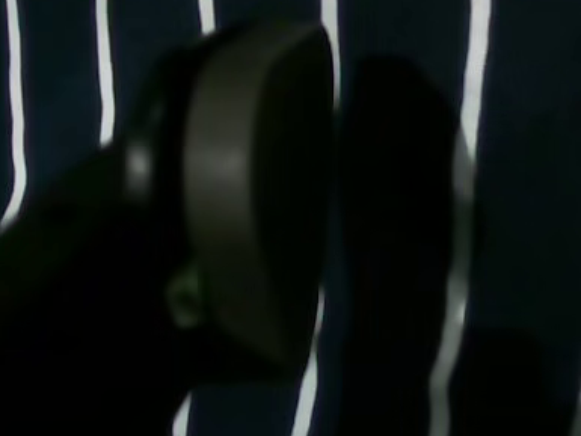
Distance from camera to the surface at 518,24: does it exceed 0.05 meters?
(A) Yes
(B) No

A

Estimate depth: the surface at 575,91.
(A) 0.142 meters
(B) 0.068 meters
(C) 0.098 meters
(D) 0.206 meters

C

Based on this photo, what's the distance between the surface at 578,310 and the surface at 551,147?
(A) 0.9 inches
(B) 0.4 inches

A

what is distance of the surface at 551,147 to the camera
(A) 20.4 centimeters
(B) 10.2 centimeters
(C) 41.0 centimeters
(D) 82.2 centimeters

B

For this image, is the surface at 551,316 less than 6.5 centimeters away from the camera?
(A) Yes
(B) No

B

